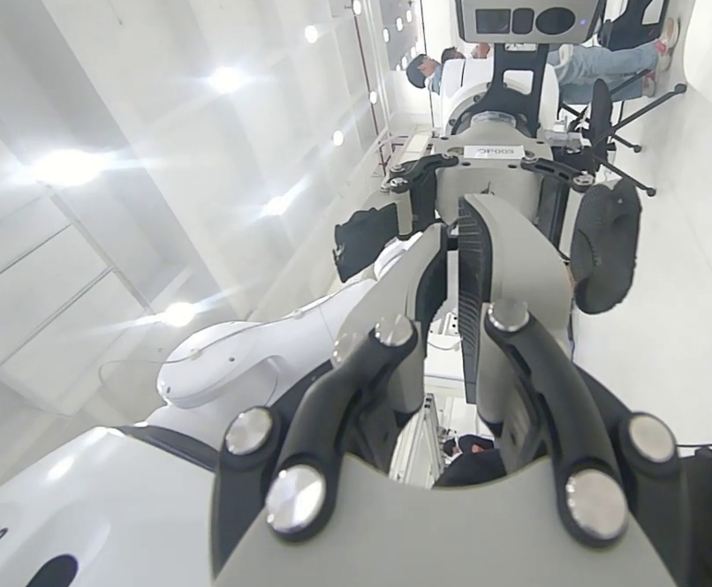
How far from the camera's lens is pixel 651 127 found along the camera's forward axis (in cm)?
201.7

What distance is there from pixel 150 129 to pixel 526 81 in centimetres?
430.6

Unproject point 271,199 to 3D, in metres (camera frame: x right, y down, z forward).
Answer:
(-0.989, -1.212, 5.133)

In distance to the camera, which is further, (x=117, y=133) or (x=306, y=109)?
(x=306, y=109)

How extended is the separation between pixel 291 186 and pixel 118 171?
1.888m

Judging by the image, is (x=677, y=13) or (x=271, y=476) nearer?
(x=271, y=476)

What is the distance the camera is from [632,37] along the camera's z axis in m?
1.872

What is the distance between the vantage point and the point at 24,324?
4.065 m

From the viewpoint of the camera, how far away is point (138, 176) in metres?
3.945

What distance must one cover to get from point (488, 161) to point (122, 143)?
4.328 metres

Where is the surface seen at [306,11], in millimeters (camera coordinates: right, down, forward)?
(-667, -3727, 4877)

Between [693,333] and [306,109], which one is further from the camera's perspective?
[306,109]

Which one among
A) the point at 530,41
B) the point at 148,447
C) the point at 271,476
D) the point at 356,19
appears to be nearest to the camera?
the point at 271,476

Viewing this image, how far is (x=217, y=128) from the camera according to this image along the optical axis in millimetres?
4347

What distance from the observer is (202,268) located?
15.190ft

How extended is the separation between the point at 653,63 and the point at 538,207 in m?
2.692

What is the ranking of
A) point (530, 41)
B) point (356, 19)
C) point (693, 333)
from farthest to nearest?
point (356, 19)
point (693, 333)
point (530, 41)

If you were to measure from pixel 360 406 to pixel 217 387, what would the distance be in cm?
50.9

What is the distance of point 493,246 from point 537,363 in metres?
0.032

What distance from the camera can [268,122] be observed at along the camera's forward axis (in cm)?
481.7

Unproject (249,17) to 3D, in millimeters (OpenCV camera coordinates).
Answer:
(-1183, -3123, 4325)

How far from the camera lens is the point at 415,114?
6.346 m

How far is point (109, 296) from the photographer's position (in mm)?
4457
